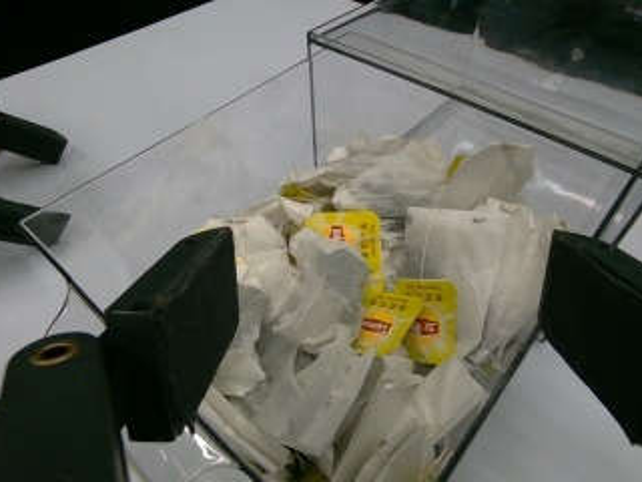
Looking at pixel (496, 290) and pixel (315, 179), the one further back is pixel (315, 179).
Comparing pixel (313, 129) with pixel (396, 370), the object at greater depth is pixel (313, 129).
The camera's distance to pixel (624, 145) comes out to 14.2 cm.
